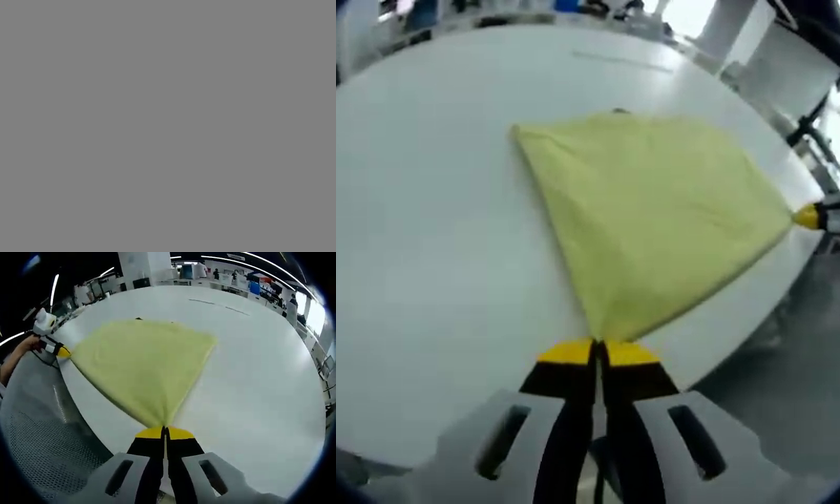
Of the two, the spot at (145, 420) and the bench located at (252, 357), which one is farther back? bench located at (252, 357)
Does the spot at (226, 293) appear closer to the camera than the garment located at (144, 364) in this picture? No.
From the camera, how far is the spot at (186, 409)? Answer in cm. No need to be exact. 13
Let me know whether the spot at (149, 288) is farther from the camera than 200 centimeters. No.
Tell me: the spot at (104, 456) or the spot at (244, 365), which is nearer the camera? spot at (104, 456)
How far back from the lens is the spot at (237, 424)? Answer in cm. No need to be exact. 11
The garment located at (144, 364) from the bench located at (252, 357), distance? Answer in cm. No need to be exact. 21
